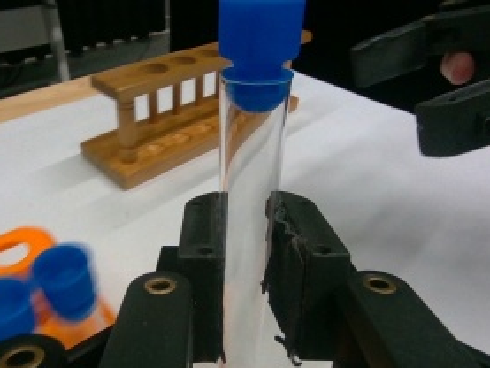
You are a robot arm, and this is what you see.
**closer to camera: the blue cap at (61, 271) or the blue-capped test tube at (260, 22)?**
The blue-capped test tube, by the look of it.

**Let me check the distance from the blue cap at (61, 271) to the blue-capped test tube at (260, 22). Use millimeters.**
I'd say 80 millimeters.

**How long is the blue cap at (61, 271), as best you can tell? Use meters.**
around 0.021 meters

